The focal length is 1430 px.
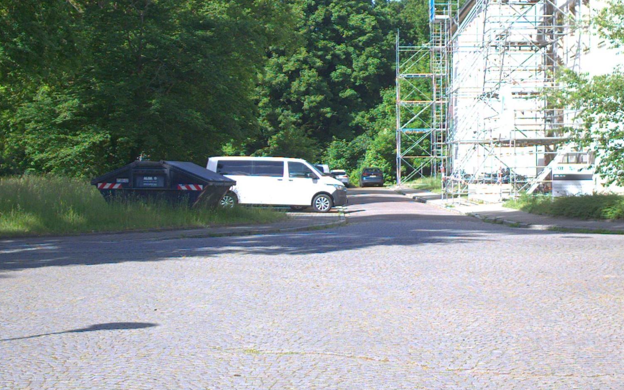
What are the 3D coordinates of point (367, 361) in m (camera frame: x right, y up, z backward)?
(0.41, -1.22, -10.56)

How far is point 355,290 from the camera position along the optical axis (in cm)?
1642

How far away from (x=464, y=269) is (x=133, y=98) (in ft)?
154

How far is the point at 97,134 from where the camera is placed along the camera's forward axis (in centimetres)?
6703

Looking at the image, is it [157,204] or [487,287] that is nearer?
[487,287]

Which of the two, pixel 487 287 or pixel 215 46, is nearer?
pixel 487 287

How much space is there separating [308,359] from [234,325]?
2565mm

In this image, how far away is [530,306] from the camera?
14.9 m

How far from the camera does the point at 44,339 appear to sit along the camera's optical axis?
12389mm

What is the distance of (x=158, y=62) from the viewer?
70781mm

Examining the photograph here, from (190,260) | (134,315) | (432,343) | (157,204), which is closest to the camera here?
(432,343)

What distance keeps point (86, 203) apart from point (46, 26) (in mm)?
18241

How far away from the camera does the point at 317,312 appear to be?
1425 cm

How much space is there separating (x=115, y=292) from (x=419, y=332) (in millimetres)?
5322

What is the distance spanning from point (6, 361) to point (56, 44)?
42.6 metres

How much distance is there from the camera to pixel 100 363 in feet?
35.0

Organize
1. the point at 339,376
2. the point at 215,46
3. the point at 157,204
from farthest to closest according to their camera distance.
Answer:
the point at 215,46
the point at 157,204
the point at 339,376

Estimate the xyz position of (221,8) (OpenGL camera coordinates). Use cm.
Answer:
(-446, 909, -7029)

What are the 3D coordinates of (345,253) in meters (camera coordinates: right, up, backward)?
(0.53, -0.92, -22.70)

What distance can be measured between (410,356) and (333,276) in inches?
291

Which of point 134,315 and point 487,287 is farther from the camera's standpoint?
point 487,287

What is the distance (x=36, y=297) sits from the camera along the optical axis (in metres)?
16.3

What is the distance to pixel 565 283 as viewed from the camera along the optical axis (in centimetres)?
1733
